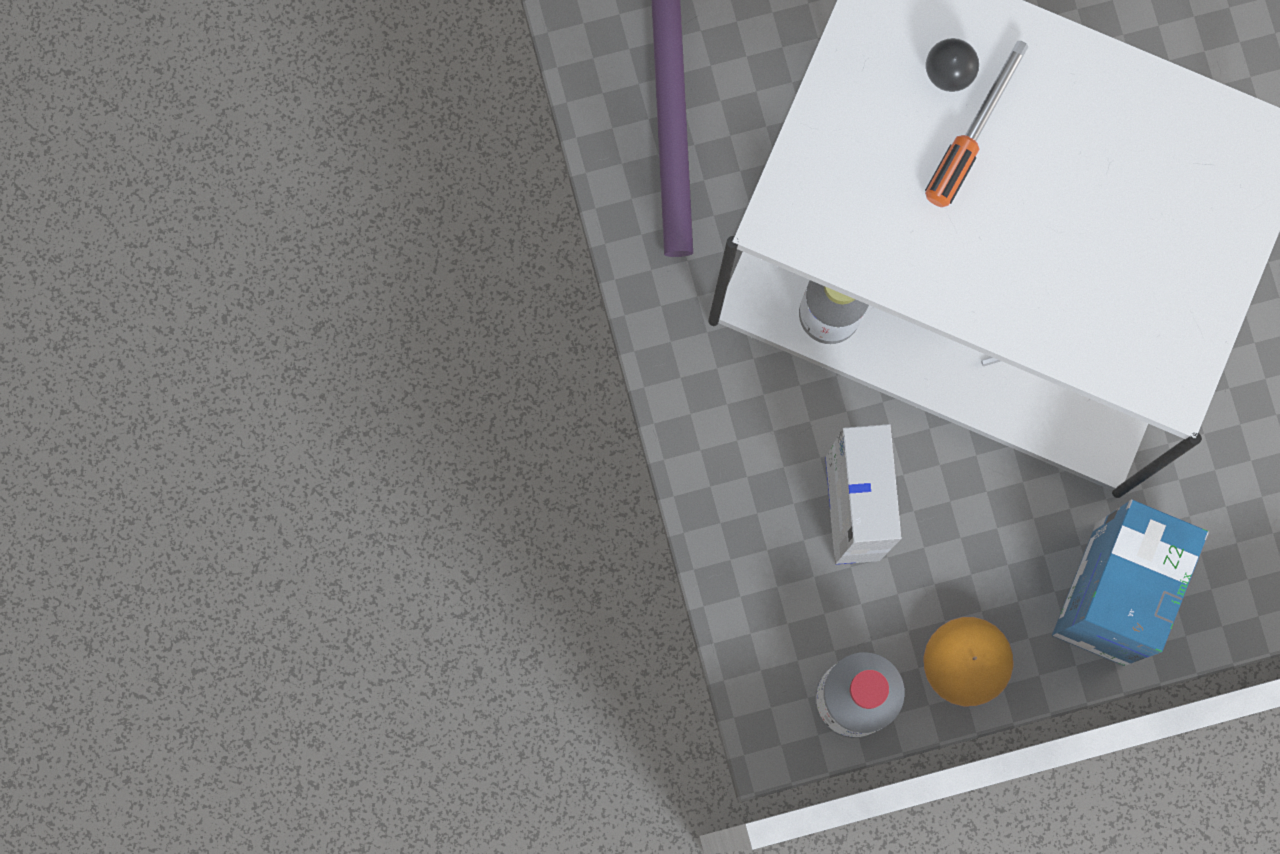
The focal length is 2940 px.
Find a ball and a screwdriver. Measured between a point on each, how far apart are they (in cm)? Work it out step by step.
Ball: pixel (952, 65), depth ≈ 216.2 cm
Screwdriver: pixel (967, 143), depth ≈ 217.2 cm
Difference across the image ≈ 5.8 cm
Depth difference = 217.2 - 216.2 = 1.0 cm
Straight-line distance = sqrt(difference across the image^2 + depth difference^2) = sqrt(5.8^2 + 1.0^2) = 5.9 cm
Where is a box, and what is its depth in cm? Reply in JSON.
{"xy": [863, 494], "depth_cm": 230.2}
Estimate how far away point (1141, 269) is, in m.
2.182
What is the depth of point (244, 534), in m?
3.181
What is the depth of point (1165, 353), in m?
2.173
